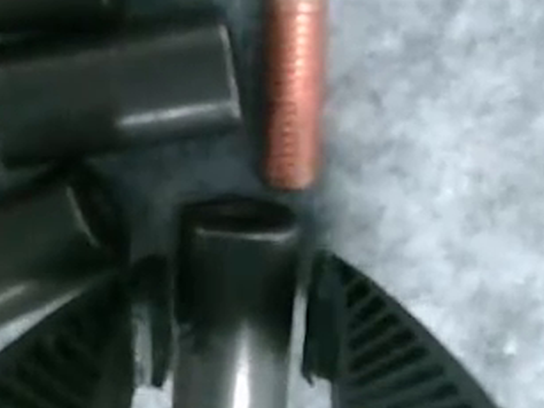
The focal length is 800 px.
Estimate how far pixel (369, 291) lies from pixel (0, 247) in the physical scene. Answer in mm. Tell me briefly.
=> Best guess: 51 millimeters.
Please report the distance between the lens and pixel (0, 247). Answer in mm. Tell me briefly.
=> 108 millimeters from the camera.
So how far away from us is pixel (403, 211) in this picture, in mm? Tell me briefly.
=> Its depth is about 121 millimeters.
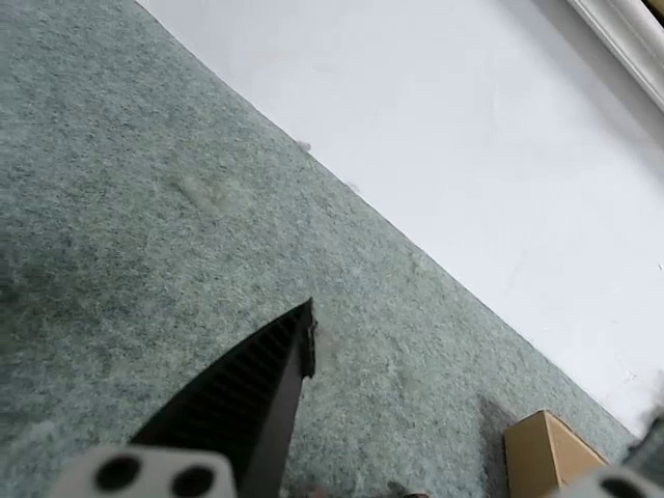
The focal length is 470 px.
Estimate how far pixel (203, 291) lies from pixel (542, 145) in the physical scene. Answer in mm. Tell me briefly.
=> Best guess: 327 millimeters.
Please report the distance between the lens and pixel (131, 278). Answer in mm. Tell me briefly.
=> 231 millimeters from the camera.
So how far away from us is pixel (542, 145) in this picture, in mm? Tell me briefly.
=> Its depth is about 419 millimeters.
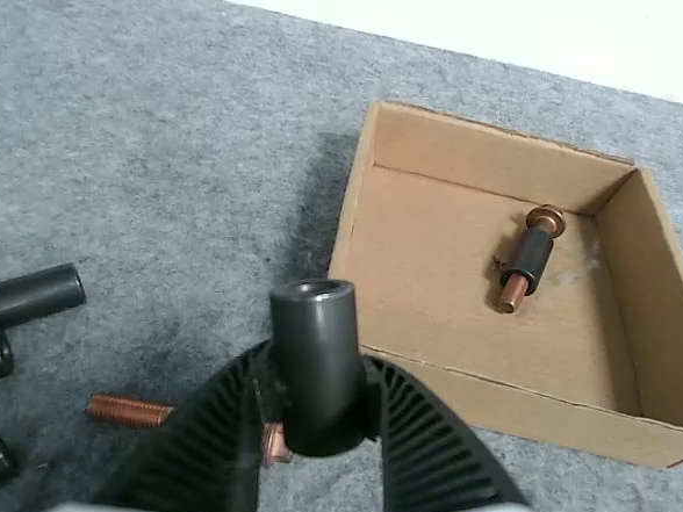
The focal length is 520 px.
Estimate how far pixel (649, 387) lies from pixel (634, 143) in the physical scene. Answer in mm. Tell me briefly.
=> Best guess: 221 millimeters.
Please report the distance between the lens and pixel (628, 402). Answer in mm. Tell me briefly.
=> 226 millimeters from the camera.
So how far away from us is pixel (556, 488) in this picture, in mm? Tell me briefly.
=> Its depth is about 196 millimeters.
